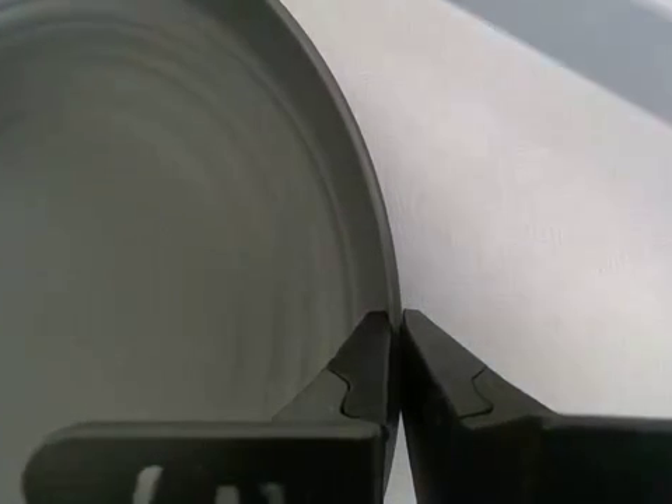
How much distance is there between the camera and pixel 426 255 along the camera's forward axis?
14.0 centimetres

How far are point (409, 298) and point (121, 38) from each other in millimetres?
125

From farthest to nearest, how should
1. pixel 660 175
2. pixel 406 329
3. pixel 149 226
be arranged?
1. pixel 149 226
2. pixel 660 175
3. pixel 406 329

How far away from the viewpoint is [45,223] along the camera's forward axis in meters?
0.160

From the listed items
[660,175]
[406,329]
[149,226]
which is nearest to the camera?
[406,329]

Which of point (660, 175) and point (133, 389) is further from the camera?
point (133, 389)

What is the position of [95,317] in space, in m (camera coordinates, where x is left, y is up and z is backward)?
(0.080, -0.022, -0.153)

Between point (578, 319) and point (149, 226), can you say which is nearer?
point (578, 319)

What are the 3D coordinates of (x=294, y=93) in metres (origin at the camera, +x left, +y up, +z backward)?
(0.012, 0.046, -0.133)

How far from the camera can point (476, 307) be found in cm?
13.5

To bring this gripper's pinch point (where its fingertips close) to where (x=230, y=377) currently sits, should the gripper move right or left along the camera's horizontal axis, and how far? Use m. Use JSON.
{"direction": "left", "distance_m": 0.045}

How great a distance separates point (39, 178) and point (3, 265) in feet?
0.113

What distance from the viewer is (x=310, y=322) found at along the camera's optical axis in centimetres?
13.1

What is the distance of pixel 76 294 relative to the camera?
0.156 metres

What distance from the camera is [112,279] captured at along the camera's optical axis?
152mm

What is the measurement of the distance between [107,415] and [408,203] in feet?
0.394

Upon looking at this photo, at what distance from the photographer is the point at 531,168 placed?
0.134 metres

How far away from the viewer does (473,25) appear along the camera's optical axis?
140mm

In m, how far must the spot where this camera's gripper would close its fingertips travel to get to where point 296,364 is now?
0.037

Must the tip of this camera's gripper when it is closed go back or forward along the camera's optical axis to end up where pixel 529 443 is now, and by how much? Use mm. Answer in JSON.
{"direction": "back", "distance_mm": 67}

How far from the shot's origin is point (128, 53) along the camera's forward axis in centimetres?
15.0

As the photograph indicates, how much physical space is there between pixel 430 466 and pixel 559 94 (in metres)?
0.113

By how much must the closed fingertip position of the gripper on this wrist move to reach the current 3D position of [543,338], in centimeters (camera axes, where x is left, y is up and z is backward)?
(-4.7, -0.5, -2.1)

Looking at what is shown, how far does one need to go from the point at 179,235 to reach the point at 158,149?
2.9 centimetres

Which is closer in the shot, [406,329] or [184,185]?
[406,329]

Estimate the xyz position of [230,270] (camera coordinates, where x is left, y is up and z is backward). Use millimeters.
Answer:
(32, -6, -140)

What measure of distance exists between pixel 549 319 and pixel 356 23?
112mm
